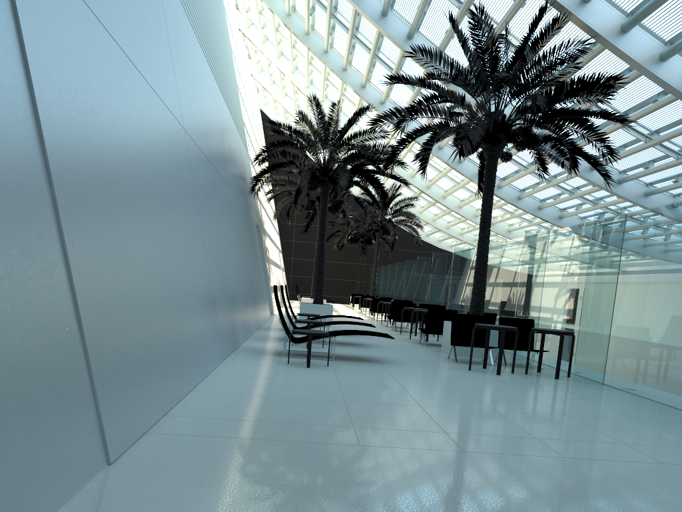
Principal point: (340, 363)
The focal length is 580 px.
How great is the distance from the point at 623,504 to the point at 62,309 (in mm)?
3544

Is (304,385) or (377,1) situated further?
(377,1)

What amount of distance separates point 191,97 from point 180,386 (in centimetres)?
574

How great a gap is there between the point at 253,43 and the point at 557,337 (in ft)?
78.9

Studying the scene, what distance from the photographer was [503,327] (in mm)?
9275

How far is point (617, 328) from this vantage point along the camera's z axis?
352 inches

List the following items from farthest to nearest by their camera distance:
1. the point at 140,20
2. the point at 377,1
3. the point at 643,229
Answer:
the point at 377,1
the point at 643,229
the point at 140,20

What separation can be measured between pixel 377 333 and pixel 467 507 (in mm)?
6822

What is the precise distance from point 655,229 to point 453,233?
28.4 m

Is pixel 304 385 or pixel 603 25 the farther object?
pixel 603 25

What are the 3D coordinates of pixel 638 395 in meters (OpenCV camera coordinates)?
(4.23, 0.44, 8.26)

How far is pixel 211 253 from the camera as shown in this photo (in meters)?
8.87

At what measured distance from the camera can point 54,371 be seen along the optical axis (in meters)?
3.06

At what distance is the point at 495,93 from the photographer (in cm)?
1112

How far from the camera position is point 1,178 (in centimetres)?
281

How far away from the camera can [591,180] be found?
57.9 ft

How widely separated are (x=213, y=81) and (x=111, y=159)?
375 inches

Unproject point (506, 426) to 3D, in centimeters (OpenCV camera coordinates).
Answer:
(159, 60, 559)

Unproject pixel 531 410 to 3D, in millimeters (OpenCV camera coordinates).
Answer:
(2136, 518, 6523)

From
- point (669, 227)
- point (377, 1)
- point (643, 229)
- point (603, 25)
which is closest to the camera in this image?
point (669, 227)

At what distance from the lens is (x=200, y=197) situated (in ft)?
28.2

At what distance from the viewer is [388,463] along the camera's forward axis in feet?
13.4

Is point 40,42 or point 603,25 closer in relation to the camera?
point 40,42
